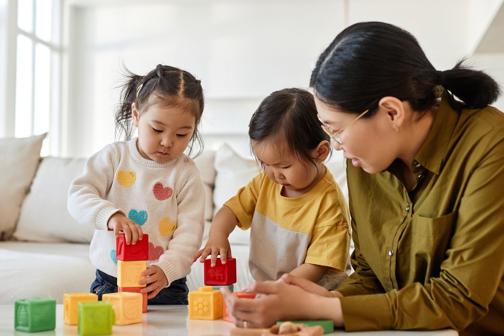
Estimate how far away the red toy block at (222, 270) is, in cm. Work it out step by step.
Edge pixels: (203, 272), (236, 272)
Actual size ≈ 7.0 cm
Apparent size = 236 - 203 = 33 px
Focal length ≈ 580 px
Distance from the camera = focal length * actual size / apparent size = 580 * 7.0 / 33 = 123.0 cm
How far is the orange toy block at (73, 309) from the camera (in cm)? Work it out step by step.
Edge pixels: (63, 300), (97, 300)
Actual size ≈ 6.2 cm
Apparent size = 97 - 63 = 34 px
Distance from the camera = focal length * actual size / apparent size = 580 * 6.2 / 34 = 105.8 cm
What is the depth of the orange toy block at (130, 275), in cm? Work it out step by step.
Edge pixels: (117, 268), (146, 268)
Actual size ≈ 6.0 cm
Apparent size = 146 - 117 = 29 px
Distance from the camera = focal length * actual size / apparent size = 580 * 6.0 / 29 = 120.0 cm
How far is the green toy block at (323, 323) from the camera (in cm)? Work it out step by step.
Edge pixels: (276, 324), (334, 324)
Actual size ≈ 9.3 cm
Apparent size = 334 - 276 = 58 px
Distance from the camera = focal length * actual size / apparent size = 580 * 9.3 / 58 = 93.0 cm
